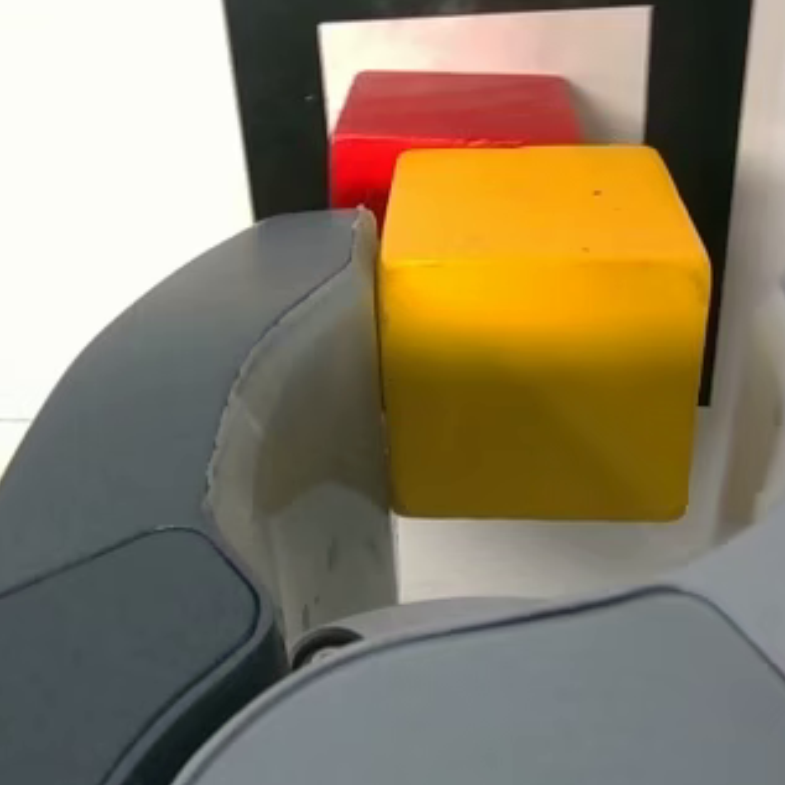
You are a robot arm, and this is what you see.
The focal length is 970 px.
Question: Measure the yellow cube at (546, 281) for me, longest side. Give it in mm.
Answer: 53

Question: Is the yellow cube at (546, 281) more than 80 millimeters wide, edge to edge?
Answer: no

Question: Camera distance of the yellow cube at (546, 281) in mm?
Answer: 112

